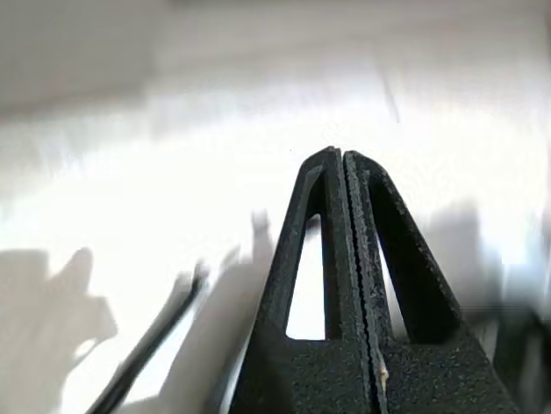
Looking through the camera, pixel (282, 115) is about 88.9 cm away.
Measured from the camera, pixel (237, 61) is 86.4 cm away.
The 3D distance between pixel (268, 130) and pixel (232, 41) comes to 14.5 cm.
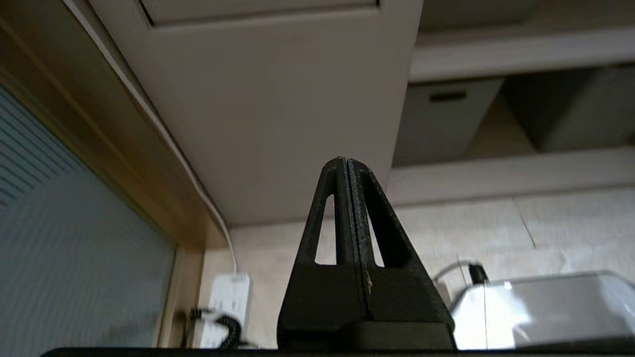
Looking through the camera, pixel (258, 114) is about 57.0 cm away.
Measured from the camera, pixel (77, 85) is 43.4 cm away.
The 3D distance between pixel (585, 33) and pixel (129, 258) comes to 90.6 cm.
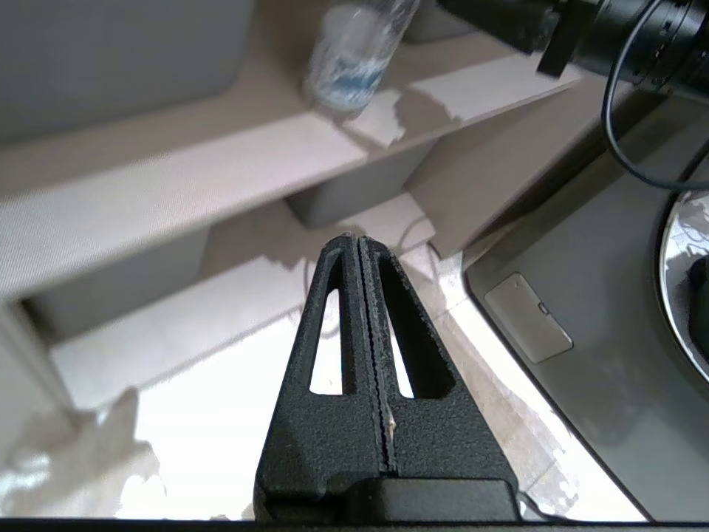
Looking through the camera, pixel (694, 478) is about 78.4 cm away.
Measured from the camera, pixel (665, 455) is 80.5 cm away.
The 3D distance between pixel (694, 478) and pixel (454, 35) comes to 76.7 cm.
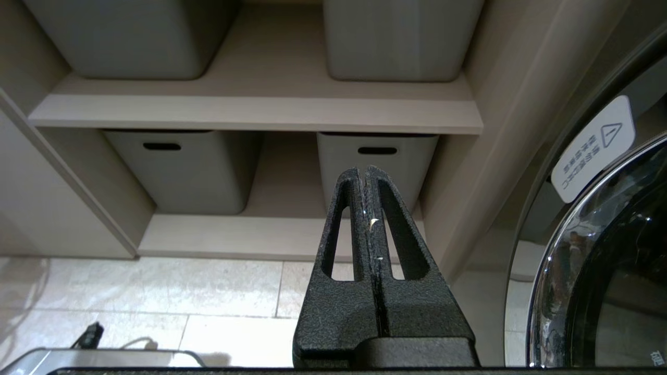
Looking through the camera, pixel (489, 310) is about 50.2 cm away.
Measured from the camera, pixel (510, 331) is 42.4 cm away.
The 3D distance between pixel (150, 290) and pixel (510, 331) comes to 77.7 cm.
